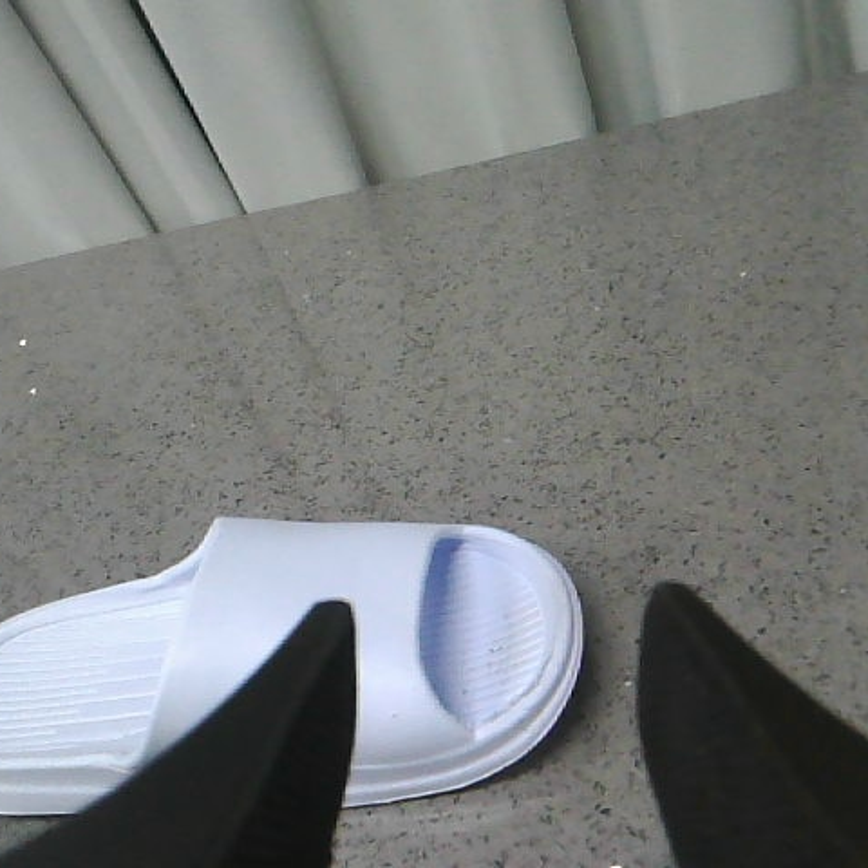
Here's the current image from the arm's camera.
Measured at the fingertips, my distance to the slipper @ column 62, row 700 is 26 centimetres.
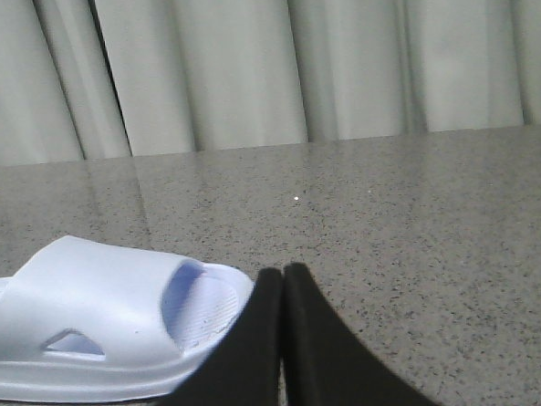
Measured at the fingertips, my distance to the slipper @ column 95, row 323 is 15 centimetres.
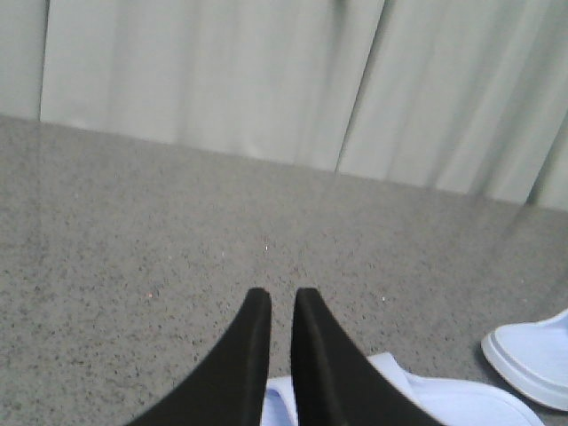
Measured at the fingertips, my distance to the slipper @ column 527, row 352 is 35 centimetres.
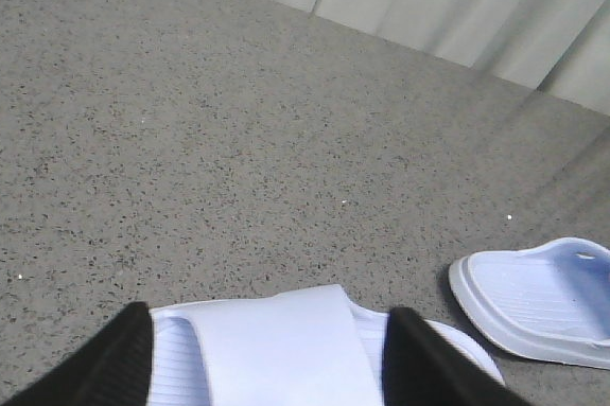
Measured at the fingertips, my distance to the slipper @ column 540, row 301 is 35 centimetres.
